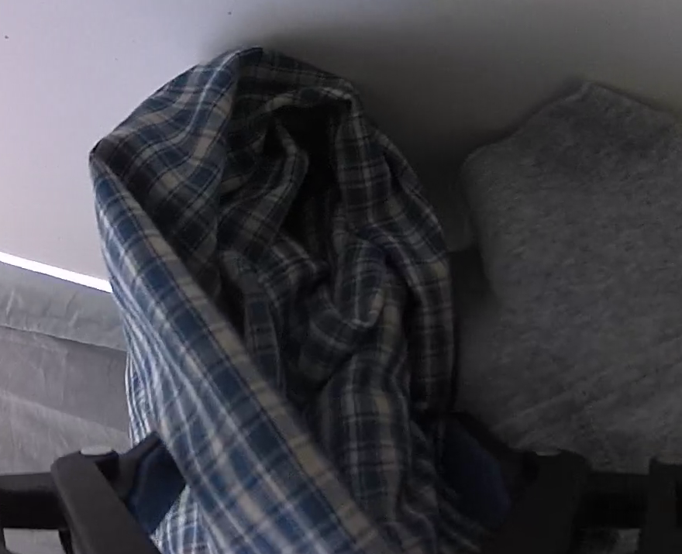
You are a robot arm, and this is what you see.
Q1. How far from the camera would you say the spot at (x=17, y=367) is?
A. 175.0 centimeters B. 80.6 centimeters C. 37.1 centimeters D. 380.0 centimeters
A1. C

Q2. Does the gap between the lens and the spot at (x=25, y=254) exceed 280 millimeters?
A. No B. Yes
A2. B

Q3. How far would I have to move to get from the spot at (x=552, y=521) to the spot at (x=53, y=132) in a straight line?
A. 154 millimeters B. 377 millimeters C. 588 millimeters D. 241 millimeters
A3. D

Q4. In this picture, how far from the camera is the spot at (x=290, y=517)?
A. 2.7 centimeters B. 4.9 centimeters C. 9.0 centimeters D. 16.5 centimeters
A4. C

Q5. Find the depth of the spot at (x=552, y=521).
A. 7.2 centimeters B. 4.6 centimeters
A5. A

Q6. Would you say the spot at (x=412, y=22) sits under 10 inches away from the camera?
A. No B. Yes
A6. B

